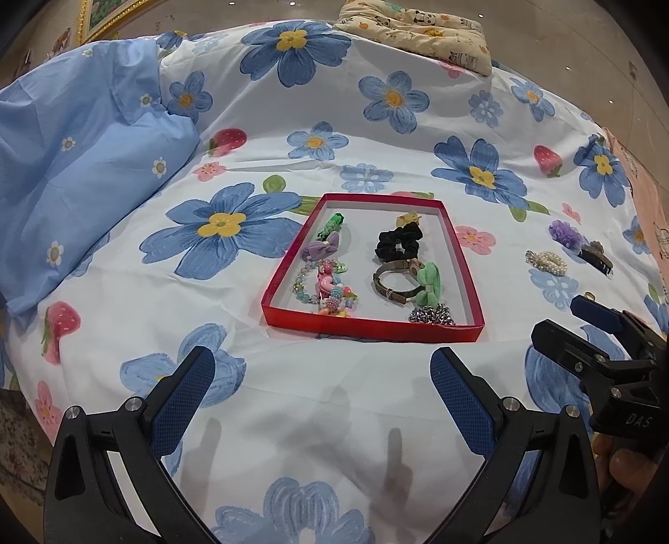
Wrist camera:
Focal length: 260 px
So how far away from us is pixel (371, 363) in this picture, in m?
0.171 meters

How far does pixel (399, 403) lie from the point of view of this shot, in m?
0.148 meters

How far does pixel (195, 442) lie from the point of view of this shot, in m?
0.123 meters

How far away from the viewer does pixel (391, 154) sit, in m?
0.560 meters

